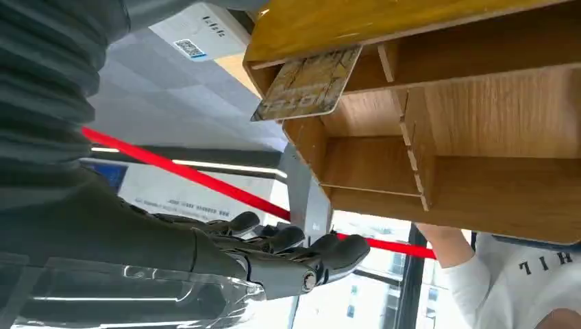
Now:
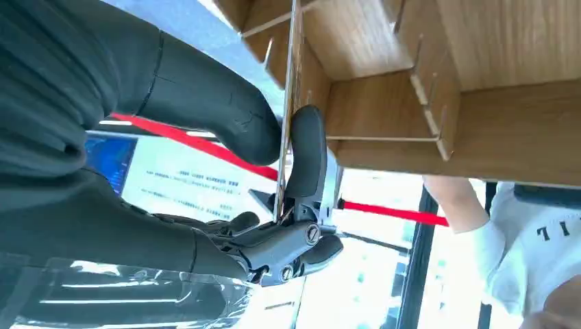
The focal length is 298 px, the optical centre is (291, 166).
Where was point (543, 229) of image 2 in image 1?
[525, 263]
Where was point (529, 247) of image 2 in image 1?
[513, 280]
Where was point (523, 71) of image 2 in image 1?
[483, 144]
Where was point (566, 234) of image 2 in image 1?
[546, 269]
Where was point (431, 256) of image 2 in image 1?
[421, 289]
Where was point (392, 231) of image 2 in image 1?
[381, 263]
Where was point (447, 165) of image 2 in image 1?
[427, 214]
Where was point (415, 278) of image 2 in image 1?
[407, 311]
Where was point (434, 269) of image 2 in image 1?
[425, 302]
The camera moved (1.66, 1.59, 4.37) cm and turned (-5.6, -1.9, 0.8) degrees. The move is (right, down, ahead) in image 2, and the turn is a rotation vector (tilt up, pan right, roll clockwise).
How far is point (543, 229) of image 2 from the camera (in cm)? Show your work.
In image 1: (525, 263)
Lens distortion: small
Corrected for the turn = (525, 263) rotated by (5.6, 1.9, -0.8) degrees = (536, 231)
Shift in x = 536 - 543 = -7 px, too small to triangulate
Depth: about 69.8 cm
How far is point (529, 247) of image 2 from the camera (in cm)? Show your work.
In image 1: (513, 280)
Lens distortion: small
Corrected for the turn = (513, 280) rotated by (5.6, 1.9, -0.8) degrees = (523, 247)
Shift in x = 523 - 529 = -6 px, too small to triangulate
Depth: about 70.8 cm
